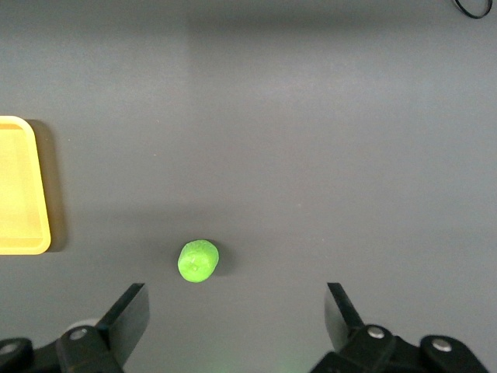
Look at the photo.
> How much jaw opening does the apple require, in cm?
6.9cm
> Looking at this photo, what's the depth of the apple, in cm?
54.3cm
